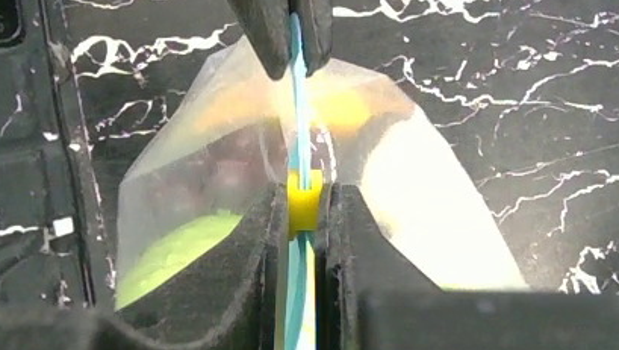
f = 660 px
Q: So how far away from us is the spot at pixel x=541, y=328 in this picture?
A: 3.3 cm
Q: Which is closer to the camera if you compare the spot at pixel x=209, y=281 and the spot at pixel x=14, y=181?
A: The spot at pixel x=209, y=281
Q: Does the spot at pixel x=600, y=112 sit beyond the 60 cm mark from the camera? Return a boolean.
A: False
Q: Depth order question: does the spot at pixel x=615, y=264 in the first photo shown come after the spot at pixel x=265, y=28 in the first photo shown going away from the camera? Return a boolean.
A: True
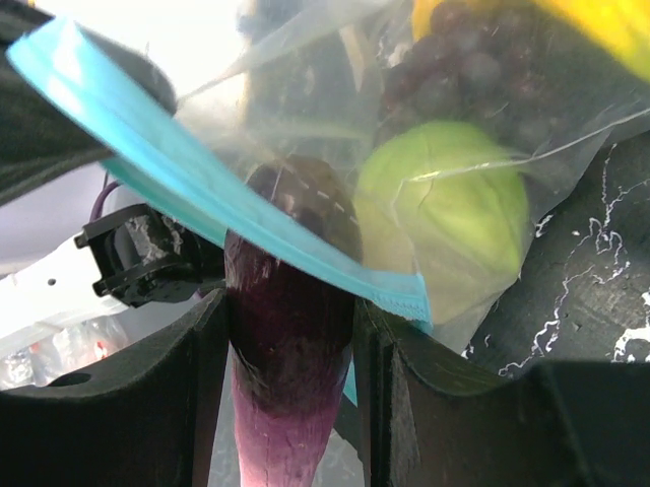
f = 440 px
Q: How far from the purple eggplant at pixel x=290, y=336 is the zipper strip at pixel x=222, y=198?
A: 5.1 cm
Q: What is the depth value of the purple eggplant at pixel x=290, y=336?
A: 12.9 cm
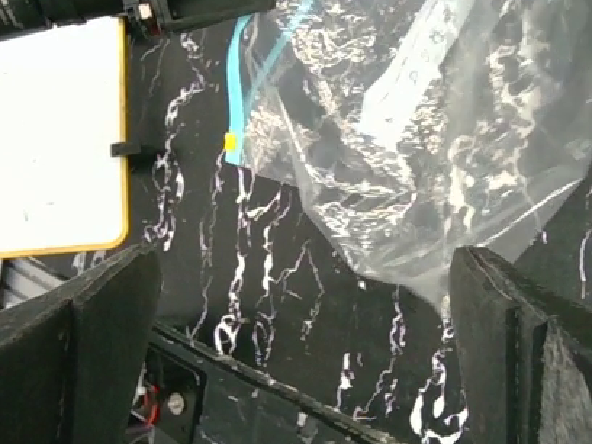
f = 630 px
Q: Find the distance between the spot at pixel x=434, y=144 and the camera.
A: 42.7 cm
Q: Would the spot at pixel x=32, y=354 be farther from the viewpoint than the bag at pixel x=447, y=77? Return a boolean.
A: False
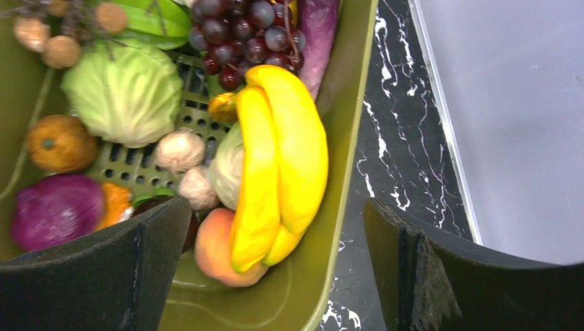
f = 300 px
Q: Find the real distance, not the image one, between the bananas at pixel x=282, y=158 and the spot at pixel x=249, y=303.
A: 14.4 cm
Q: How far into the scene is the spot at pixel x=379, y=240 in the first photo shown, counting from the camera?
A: 10.5 cm
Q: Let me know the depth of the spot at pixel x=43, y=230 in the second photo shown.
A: 65.3 cm
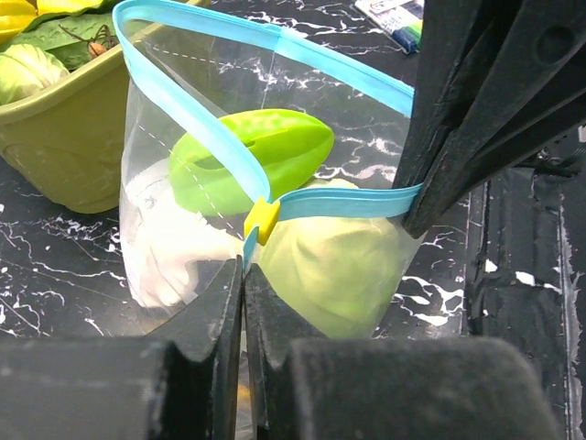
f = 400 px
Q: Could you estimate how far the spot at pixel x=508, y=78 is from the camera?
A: 12.0 cm
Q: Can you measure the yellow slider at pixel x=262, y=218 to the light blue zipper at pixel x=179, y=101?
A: 6.5 cm
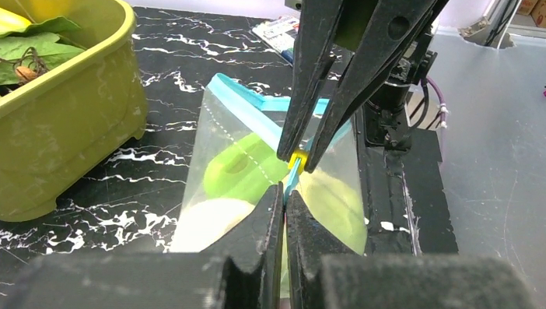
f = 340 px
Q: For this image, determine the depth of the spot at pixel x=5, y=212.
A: 37.6 cm
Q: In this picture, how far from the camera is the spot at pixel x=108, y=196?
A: 43.3 cm
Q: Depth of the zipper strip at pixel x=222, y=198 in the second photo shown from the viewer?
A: 9.8 cm
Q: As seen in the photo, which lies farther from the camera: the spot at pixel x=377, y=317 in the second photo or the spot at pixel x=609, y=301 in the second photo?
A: The spot at pixel x=609, y=301 in the second photo
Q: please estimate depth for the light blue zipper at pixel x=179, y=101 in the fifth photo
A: 15.7 cm
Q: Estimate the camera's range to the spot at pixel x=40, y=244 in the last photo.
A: 39.1 cm
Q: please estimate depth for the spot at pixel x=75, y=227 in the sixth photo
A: 40.5 cm
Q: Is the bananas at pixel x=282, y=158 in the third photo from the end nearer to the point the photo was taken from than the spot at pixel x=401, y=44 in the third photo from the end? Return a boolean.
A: True
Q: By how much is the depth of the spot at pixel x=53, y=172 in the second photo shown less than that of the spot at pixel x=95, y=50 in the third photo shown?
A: 54.1 cm
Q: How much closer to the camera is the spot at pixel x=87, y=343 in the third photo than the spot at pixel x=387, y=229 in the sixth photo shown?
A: 30.6 cm
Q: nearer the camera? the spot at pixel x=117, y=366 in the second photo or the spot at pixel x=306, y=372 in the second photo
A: The spot at pixel x=117, y=366 in the second photo
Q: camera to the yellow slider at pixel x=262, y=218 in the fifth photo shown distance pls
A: 13.2 cm
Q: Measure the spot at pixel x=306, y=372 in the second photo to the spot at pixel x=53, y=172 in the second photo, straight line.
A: 8.9 cm
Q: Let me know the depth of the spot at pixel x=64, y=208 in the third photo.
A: 63.5 cm
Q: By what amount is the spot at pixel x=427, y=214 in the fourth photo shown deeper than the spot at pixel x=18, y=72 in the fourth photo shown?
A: 19.1 cm
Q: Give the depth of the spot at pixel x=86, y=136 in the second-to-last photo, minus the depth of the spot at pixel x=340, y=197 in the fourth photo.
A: 11.4 cm
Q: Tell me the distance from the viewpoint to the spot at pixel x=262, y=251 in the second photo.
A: 12.3 cm
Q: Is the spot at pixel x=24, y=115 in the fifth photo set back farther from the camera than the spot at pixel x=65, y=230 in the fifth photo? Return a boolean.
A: False
